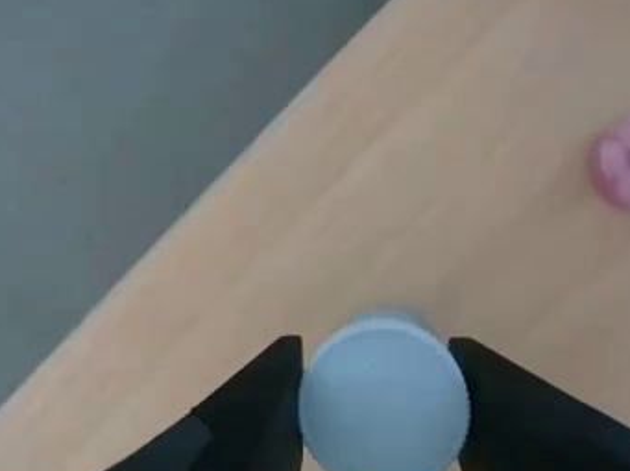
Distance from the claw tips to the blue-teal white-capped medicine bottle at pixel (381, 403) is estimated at 2.6 centimeters.
